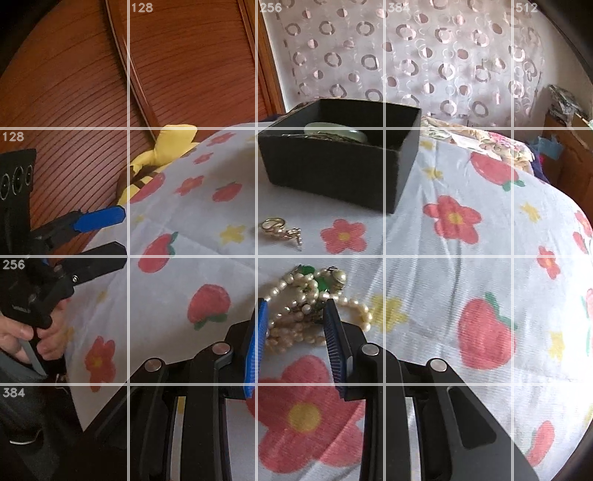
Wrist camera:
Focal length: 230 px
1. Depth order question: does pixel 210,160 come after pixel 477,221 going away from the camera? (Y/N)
Y.
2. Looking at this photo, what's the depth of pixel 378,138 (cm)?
Roughly 22.7cm.
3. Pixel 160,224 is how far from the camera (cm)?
About 23.0cm from the camera.
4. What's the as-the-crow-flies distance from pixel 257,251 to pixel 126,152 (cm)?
About 81.4cm, straight-line.
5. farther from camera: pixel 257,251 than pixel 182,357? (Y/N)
Y.
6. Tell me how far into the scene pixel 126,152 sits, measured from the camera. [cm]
Approximately 61.0cm.
